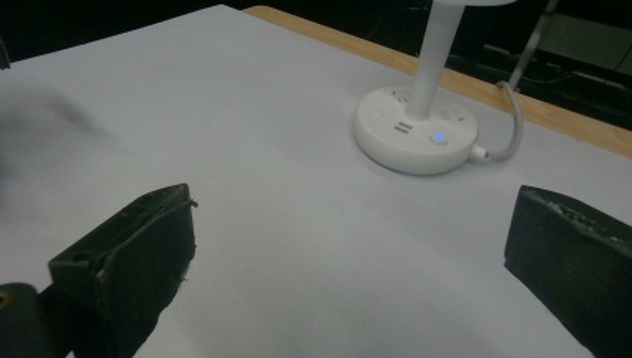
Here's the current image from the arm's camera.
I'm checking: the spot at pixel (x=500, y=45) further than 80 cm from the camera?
Yes.
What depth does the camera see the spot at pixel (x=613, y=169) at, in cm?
31 cm.
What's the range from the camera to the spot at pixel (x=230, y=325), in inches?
8 in.
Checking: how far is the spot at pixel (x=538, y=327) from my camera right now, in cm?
20 cm.
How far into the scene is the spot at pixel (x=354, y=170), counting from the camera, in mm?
299 mm.
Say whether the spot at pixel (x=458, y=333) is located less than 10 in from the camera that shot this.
Yes.
